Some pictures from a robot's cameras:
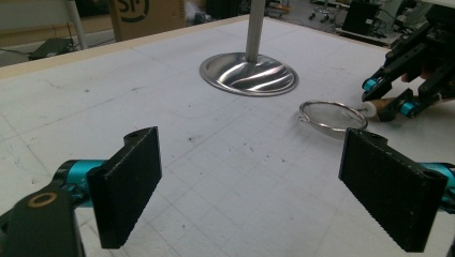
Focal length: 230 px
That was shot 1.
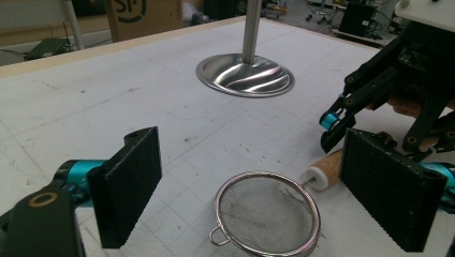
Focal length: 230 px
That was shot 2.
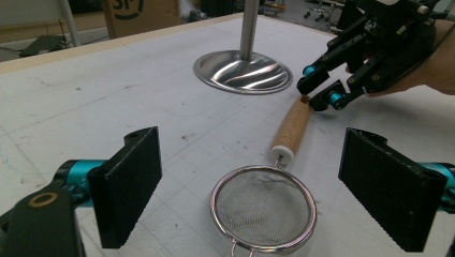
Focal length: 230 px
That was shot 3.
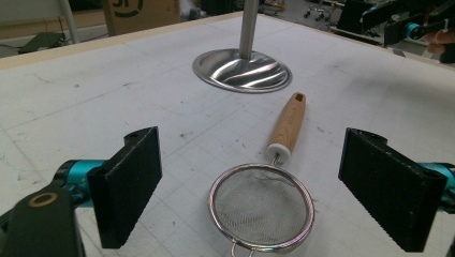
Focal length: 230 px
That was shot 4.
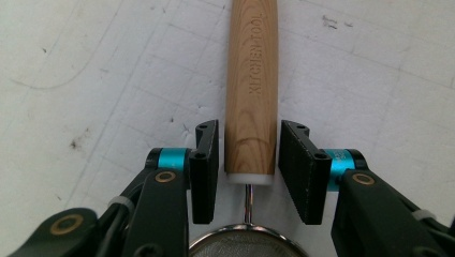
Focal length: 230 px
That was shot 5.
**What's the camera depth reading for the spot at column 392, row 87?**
4.5 inches

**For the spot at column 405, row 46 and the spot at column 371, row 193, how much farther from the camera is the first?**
2.2 inches

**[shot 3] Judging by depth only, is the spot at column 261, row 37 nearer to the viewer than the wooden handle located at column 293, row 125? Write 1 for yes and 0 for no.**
0

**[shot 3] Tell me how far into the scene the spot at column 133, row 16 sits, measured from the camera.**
63.4 inches

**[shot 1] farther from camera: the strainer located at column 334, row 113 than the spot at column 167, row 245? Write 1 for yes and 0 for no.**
1

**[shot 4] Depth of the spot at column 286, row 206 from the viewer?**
6.7 inches

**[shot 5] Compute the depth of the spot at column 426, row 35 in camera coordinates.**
4.6 inches

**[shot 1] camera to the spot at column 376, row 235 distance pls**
6.3 inches

